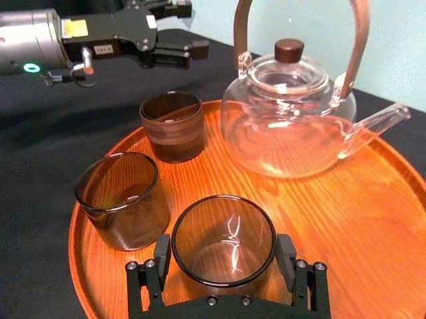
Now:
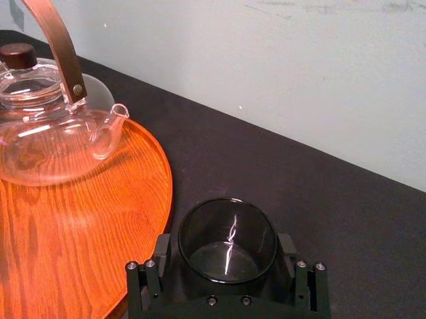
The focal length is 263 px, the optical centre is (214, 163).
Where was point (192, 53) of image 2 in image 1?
[411, 49]
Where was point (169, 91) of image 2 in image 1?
[358, 90]
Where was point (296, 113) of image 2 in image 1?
out of view
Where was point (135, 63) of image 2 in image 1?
[320, 60]
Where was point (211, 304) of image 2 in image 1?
on the gripper
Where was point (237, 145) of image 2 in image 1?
out of view
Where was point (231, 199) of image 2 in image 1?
out of view
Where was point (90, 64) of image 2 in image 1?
hidden
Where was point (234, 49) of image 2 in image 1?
out of view
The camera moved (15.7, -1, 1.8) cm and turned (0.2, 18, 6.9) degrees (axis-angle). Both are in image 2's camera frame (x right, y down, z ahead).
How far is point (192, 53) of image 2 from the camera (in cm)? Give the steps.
In image 1: (411, 49)
Lens distortion: small
Corrected for the turn = (411, 49) rotated by (-0.2, -18, -6.9) degrees = (292, 52)
Shift in x = 292 - 192 = 100 px
Pixels from centre = 292 - 214 = 78 px
Depth = (focal length × move right - pixels from centre × move ahead) / shift = (263 × 15.7 - 78 × 1.8) / 100 = (4129.1 - 140.4) / 100 = 3988.7 / 100 = 39.9 cm
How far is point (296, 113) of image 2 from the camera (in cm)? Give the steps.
In image 1: out of view, so can't triangulate
Estimated depth ≈ 34.2 cm
